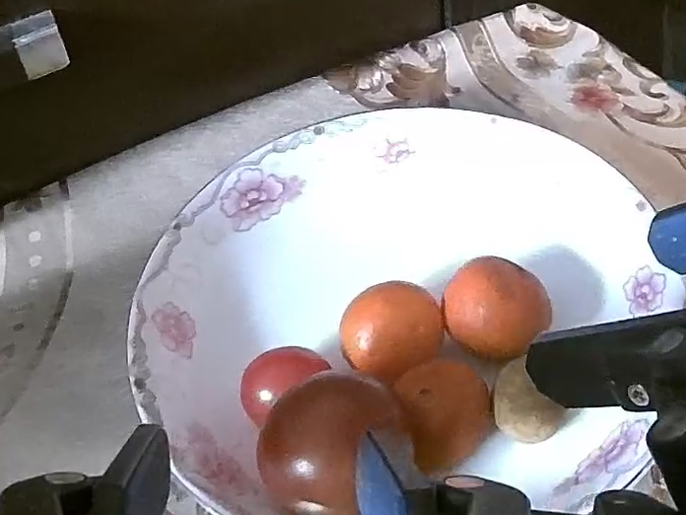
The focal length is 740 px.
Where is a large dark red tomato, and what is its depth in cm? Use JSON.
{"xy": [308, 441], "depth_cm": 18.0}
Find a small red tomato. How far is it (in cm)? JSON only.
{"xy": [281, 361], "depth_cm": 22.1}
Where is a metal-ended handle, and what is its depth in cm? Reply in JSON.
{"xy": [12, 53], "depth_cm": 26.3}
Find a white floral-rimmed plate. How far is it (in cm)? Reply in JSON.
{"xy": [346, 205], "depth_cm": 28.6}
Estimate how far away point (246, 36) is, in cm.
31.7
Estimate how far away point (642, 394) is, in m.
0.13
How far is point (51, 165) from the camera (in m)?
0.32
